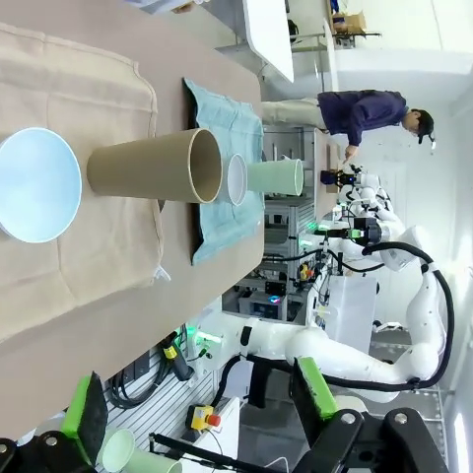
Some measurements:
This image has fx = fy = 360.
| the tan cup at (177, 167) long side | 17.2 cm |
| depth at the tan cup at (177, 167) | 36.9 cm |
| camera range to the blue bowl at (33, 179) | 35.2 cm |
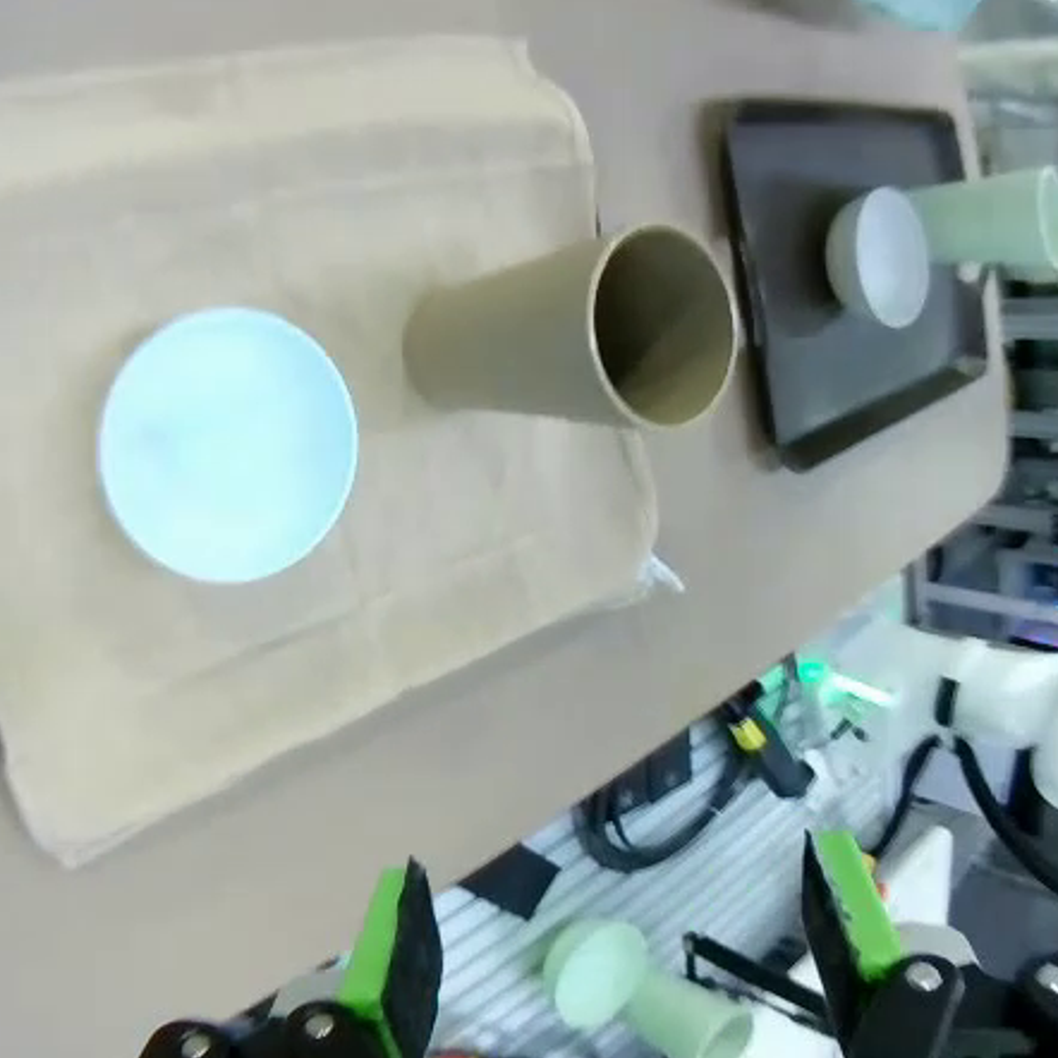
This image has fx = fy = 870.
| depth at the tan brown cup at (637, 321) | 40.3 cm |
| camera range to the pale blue bowl at (228, 434) | 36.0 cm |
